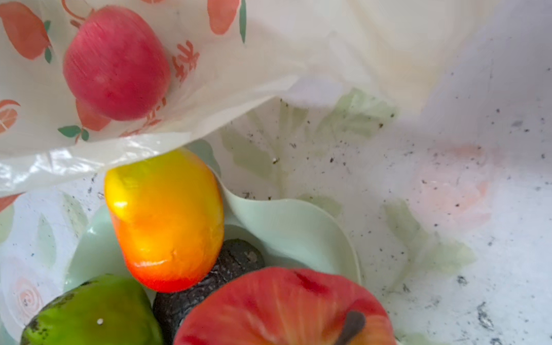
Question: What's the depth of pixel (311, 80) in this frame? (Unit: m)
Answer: It's roughly 0.211 meters from the lens.

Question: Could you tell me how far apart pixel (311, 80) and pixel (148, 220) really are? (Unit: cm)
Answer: About 12.3 centimeters apart.

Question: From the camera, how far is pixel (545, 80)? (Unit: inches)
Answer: 6.4 inches or so.

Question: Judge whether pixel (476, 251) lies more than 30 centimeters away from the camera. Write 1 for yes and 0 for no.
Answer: 0

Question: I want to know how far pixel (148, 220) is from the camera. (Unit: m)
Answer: 0.136 meters or so.

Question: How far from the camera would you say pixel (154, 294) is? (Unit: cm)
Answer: Estimated at 20.2 centimeters.

